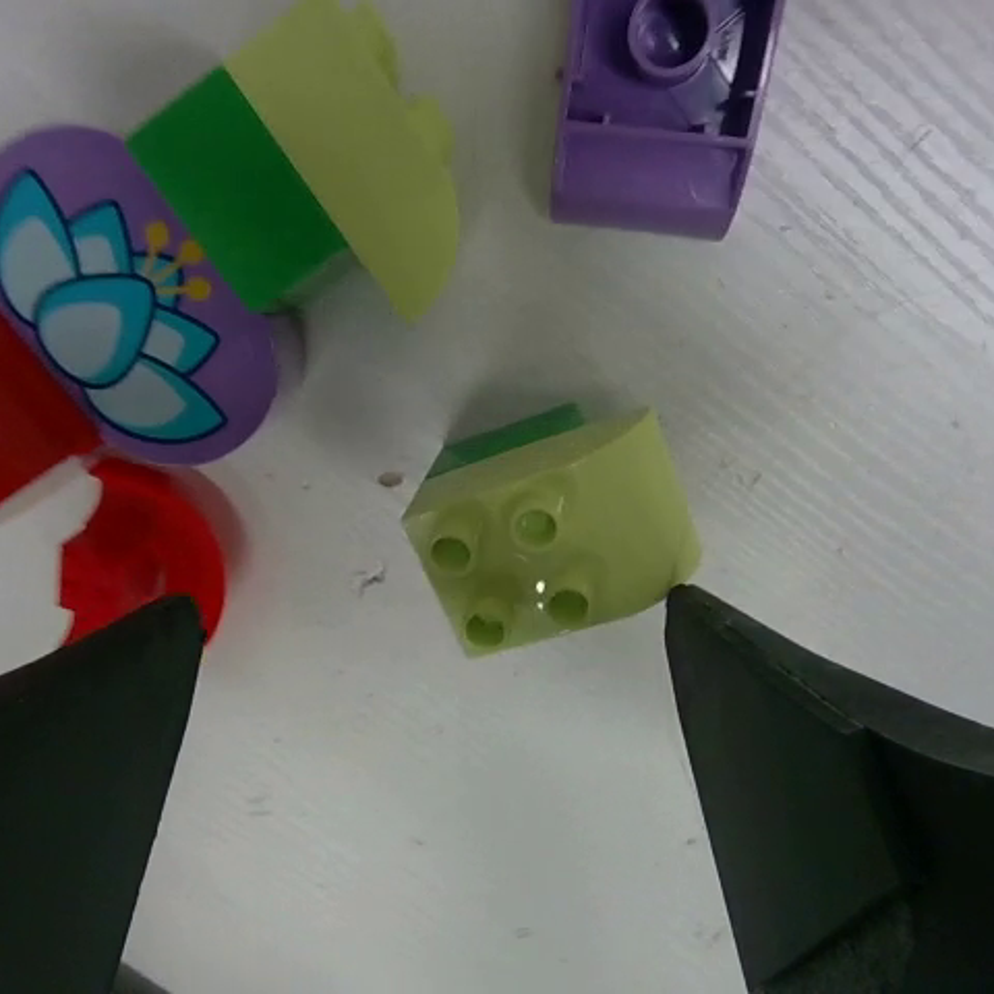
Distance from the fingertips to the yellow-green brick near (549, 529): 26 millimetres.
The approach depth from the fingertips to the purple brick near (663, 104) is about 50 millimetres.
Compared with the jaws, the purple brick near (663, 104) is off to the right.
